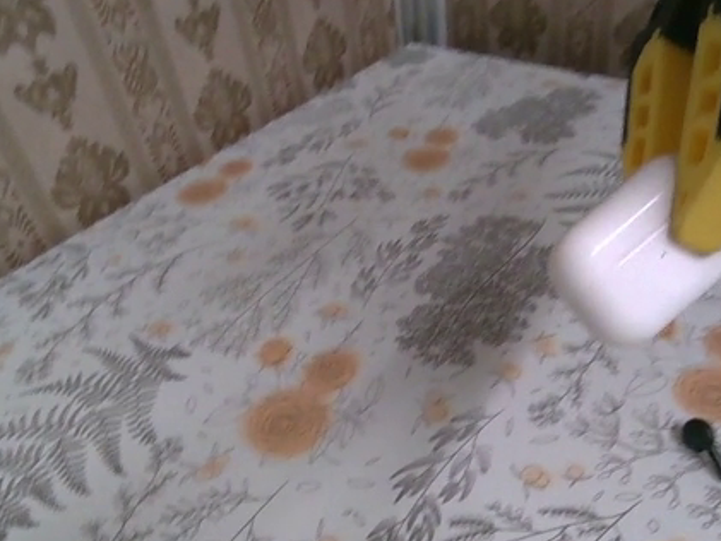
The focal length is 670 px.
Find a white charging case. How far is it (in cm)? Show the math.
Pixel: (619, 267)
Endpoints: (597, 206), (685, 306)
Span in pixels = √((685 − 597)² + (306 − 206)²) = 133 px
True span ≈ 4.1 cm
Distance from the camera = focal length × true span / span in pixels = 670 × 4.1 / 133 = 20.7 cm
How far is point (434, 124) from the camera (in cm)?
59.4
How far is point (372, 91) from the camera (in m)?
0.66
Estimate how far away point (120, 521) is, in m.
0.31
